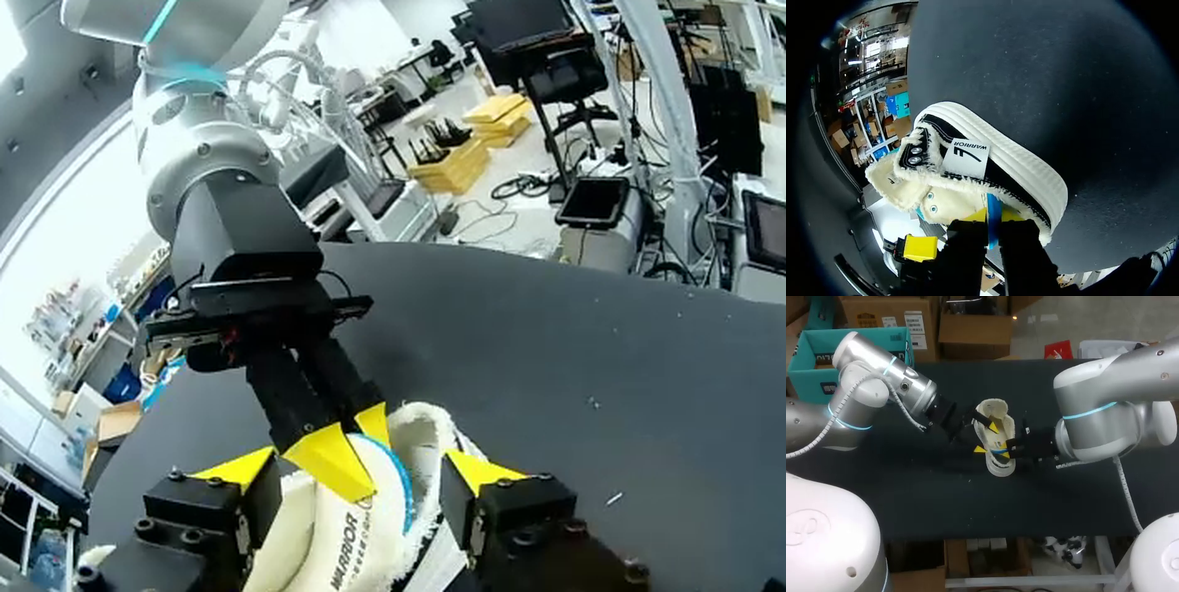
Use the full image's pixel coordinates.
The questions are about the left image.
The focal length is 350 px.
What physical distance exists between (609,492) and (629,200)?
1.004 metres

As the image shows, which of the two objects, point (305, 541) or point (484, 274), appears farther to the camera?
point (484, 274)

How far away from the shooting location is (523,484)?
0.081 m

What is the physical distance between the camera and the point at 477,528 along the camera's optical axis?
7.6 centimetres

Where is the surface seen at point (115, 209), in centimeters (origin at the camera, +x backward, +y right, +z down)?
(-350.8, -363.1, -126.6)

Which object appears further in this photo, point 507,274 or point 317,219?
point 317,219

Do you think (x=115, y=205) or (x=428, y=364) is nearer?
(x=428, y=364)

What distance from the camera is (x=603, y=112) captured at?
165.3 cm

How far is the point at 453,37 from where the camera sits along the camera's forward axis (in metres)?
4.816

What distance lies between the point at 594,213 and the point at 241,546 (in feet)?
3.483

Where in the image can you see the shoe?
(325, 585)

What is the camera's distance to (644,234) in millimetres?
871

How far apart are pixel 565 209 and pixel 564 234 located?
8.1cm

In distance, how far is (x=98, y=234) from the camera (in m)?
3.419

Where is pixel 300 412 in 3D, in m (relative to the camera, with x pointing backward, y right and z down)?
(-0.136, -0.038, 0.048)

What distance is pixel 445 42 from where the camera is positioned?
16.050 feet

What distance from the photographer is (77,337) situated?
334.1 cm

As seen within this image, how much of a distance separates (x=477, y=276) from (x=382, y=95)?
2.327 meters
